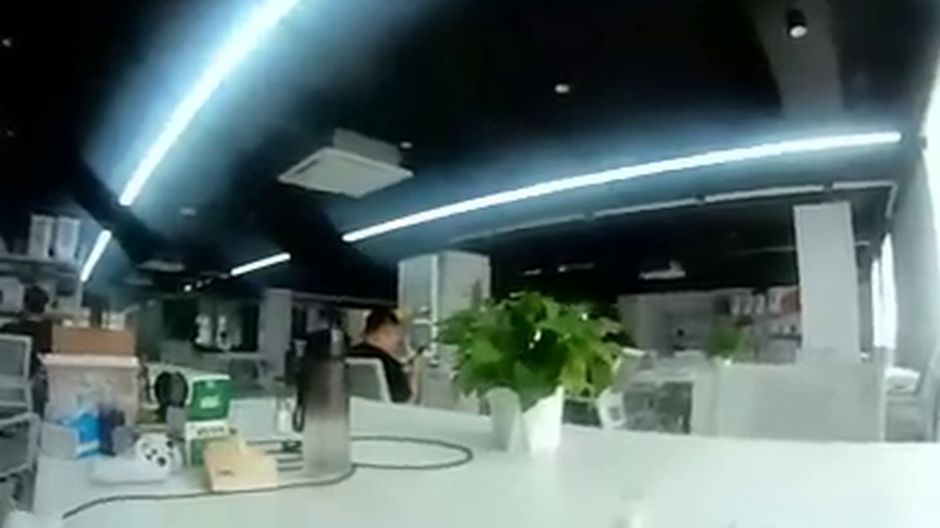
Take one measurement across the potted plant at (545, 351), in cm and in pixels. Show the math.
Real size ≈ 25.5 cm
Endpoints: (485, 394), (594, 317)
Size in the image = √((594 − 485)² + (394 − 317)²) = 133 px
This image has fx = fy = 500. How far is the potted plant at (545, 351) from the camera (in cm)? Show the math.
Depth = focal length × real size / size in the image = 500 × 25.5 / 133 = 95.9 cm
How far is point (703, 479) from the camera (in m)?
0.714
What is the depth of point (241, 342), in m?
5.134
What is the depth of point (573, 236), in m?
5.442
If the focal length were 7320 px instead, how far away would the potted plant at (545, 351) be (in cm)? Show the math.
Depth = focal length × real size / size in the image = 7320 × 25.5 / 133 = 1403.5 cm
